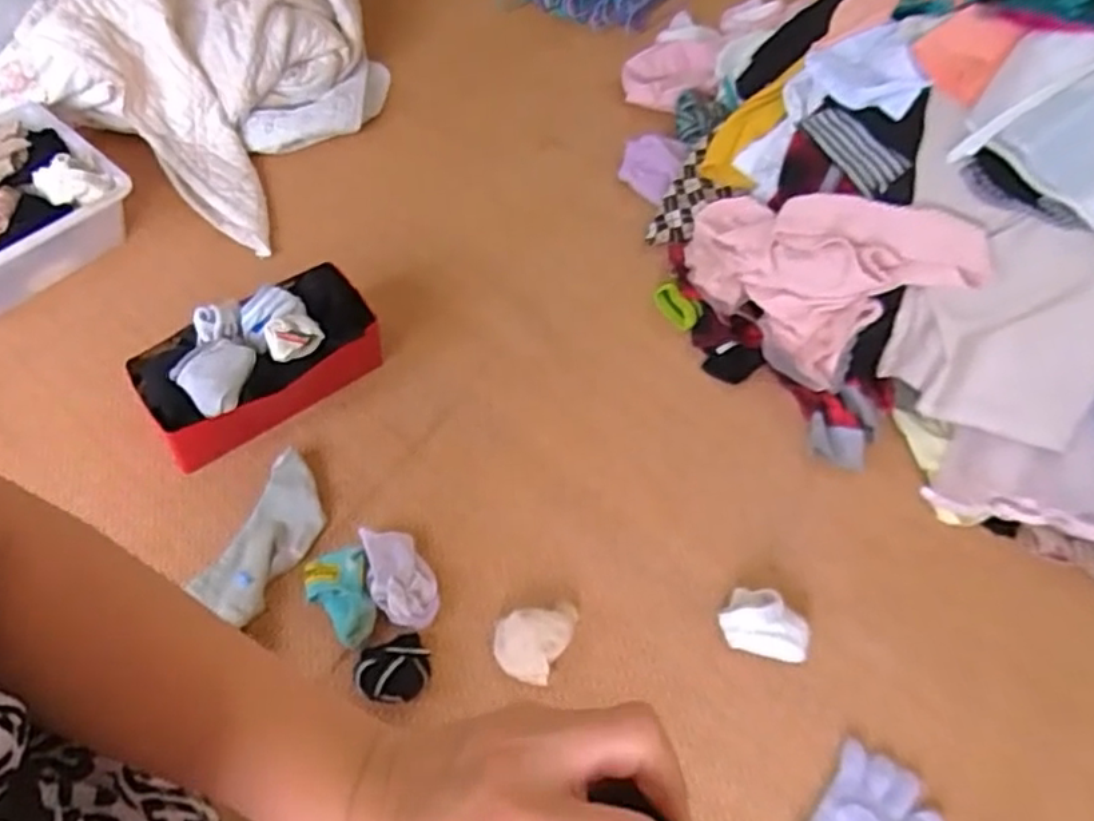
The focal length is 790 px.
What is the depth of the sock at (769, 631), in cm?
82.5
